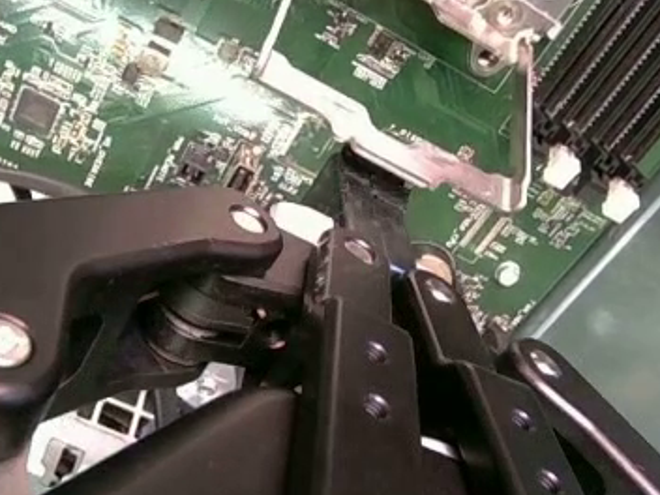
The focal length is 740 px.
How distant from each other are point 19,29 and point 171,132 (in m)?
0.048

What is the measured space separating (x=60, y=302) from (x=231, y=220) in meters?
0.039

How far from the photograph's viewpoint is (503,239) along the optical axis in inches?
8.98

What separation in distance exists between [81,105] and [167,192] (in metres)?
0.108

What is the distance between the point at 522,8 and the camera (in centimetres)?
18.6

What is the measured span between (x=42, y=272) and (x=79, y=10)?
0.131 meters

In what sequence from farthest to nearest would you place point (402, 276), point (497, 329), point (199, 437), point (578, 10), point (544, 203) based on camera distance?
point (497, 329) → point (544, 203) → point (578, 10) → point (402, 276) → point (199, 437)

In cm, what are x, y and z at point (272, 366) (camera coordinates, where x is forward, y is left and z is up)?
(11.4, 0.9, -1.8)

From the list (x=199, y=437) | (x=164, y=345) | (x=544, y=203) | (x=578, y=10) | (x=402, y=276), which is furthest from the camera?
(x=544, y=203)

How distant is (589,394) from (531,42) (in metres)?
0.106

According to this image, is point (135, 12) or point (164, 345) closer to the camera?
point (164, 345)

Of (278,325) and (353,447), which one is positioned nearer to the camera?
(353,447)

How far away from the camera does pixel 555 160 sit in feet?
0.646

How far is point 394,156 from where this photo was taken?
170 mm

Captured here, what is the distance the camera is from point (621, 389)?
9.61 inches

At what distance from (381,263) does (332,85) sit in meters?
0.089

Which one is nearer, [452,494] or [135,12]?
[452,494]

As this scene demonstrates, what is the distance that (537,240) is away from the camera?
0.229 m

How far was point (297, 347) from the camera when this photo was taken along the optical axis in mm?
106

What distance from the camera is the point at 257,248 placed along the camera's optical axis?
11.1cm

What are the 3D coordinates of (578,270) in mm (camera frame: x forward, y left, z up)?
(232, -77, -7)

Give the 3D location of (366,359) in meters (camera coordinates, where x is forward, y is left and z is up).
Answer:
(0.093, -0.004, -0.014)

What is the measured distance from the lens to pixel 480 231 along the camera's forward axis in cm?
22.7
